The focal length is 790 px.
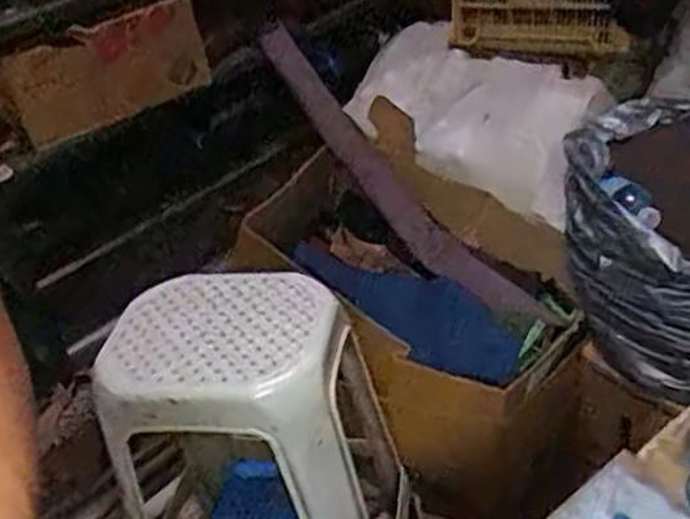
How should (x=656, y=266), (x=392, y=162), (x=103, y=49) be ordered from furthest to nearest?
(x=392, y=162) > (x=103, y=49) > (x=656, y=266)

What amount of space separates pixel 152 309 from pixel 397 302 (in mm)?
666

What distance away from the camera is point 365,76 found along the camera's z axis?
1.73m

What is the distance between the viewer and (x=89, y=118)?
1467 mm

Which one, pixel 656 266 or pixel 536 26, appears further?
pixel 536 26

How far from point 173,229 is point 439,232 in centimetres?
58.6

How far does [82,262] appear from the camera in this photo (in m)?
1.82

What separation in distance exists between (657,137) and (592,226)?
0.28 metres

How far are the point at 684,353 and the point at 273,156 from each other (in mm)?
956

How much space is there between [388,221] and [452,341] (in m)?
0.30

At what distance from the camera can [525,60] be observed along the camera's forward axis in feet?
5.84

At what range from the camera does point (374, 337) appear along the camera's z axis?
1381 mm

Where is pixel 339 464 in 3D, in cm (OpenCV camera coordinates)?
(-0.8, 28.5, 108.4)

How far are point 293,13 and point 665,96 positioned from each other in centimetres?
77.8

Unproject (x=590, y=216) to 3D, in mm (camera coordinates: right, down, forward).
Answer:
(400, -70, 1273)

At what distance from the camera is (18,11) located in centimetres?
134.3

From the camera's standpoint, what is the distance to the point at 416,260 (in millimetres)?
1715

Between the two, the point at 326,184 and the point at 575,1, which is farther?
the point at 326,184

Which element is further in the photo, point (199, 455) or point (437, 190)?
point (437, 190)

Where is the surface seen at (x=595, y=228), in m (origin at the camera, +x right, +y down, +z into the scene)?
(0.410, -0.051, 1.276)

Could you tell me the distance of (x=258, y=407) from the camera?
100.6 cm

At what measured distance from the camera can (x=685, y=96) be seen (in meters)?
1.40

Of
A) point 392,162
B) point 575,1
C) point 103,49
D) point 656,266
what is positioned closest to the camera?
point 656,266
